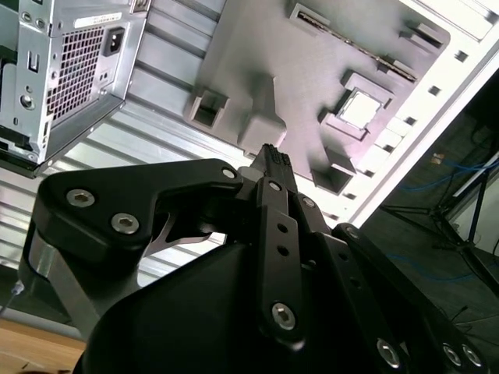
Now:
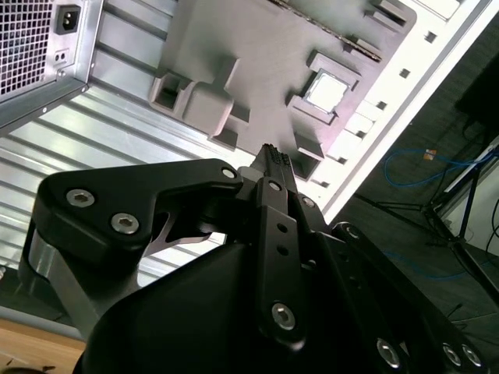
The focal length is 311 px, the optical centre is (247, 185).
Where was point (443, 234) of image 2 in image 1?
[451, 238]
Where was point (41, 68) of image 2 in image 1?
[89, 89]
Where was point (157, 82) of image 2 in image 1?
[198, 100]
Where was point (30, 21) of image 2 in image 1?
[86, 47]
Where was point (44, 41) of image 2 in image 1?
[94, 64]
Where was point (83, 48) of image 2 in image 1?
[122, 66]
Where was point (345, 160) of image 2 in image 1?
[373, 174]
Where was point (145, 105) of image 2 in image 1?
[180, 121]
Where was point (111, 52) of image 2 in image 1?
[150, 70]
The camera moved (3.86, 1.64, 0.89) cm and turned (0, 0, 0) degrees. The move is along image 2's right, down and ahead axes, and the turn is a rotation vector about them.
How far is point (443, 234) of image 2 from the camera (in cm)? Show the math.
Match in image 1: (451, 238)
Lens distortion: small
With the camera's turn undone = (451, 238) rotated by (0, 0, 0) degrees = (451, 238)
Disparity in x = 451 - 443 = 8 px, too small to triangulate
Estimated depth ~ 113.6 cm
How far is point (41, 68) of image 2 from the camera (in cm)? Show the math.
Match in image 1: (89, 89)
Lens distortion: small
With the camera's turn undone = (89, 89) rotated by (0, 0, 0) degrees = (89, 89)
Disparity in x = 89 - 41 = 48 px
Pixels from centre = 89 - 247 = -158 px
Depth = (focal length * move right - pixels from centre * move ahead) / disparity = (311 * 3.86 - (-158) * 0.89) / 48 = (1200.46 - (-140.62)) / 48 = 1341.08 / 48 = 27.9 cm
